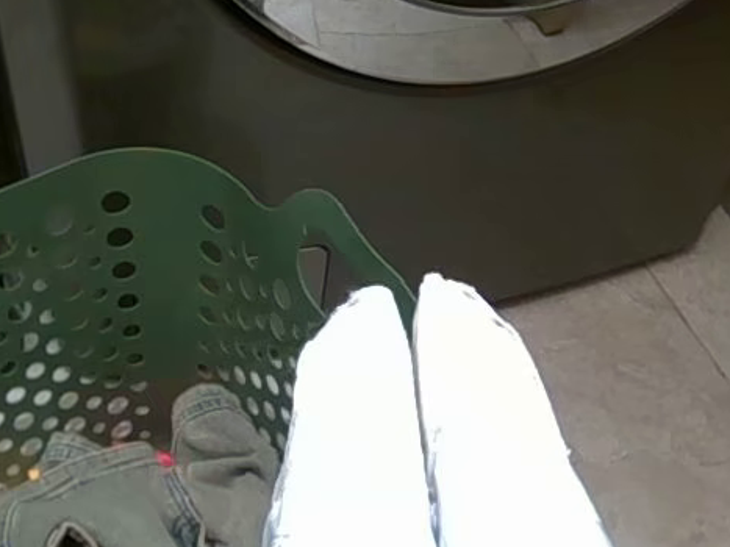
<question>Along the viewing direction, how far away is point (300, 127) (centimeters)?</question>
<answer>Approximately 75.8 cm</answer>
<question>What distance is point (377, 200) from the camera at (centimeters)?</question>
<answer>Approximately 84.4 cm</answer>
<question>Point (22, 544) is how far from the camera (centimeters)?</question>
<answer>Approximately 61.7 cm</answer>
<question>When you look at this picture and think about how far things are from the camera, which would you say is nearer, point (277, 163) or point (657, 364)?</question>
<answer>Point (277, 163)</answer>
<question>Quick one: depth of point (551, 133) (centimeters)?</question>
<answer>Approximately 86.5 cm</answer>
